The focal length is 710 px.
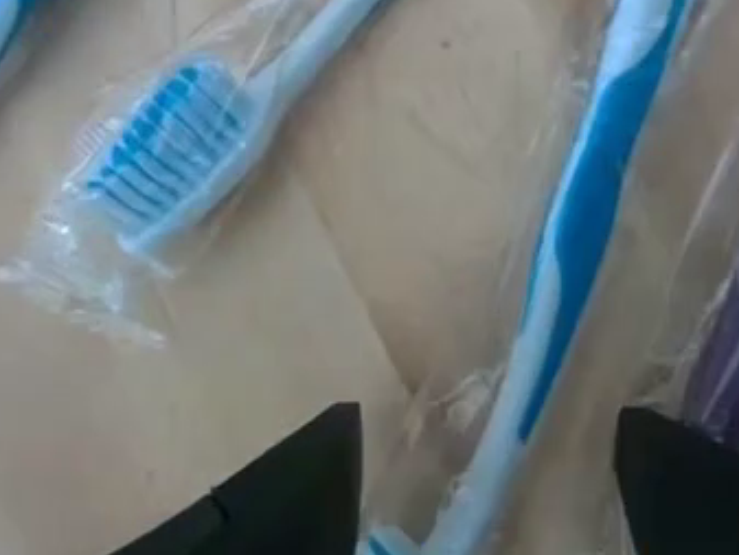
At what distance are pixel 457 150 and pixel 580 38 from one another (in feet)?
0.09

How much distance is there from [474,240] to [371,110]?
1.11 inches

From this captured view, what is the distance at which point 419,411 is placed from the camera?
0.379 ft

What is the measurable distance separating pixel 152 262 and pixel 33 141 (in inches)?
1.26

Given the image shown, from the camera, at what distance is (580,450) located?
0.365 feet

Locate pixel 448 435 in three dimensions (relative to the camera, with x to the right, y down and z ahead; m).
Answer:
(0.013, 0.026, 0.114)

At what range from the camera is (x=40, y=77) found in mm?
133

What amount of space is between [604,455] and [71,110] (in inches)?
4.31

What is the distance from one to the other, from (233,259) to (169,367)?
2.1 centimetres

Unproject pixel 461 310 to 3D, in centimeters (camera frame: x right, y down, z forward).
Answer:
(1.5, 0.5, 11.6)

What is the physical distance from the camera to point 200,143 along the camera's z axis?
121 millimetres

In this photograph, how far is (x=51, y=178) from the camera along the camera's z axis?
0.13 meters

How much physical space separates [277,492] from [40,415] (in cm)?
7.0

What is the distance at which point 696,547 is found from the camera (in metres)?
0.08

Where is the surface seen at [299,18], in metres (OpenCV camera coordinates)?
(-0.012, -0.044, 0.123)

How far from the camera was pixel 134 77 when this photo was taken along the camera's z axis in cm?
13.0

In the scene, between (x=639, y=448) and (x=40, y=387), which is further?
(x=40, y=387)

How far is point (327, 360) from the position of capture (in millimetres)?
119

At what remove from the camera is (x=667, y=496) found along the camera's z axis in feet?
0.28

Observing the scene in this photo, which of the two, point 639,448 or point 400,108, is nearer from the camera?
point 639,448

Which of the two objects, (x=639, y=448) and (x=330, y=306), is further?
(x=330, y=306)
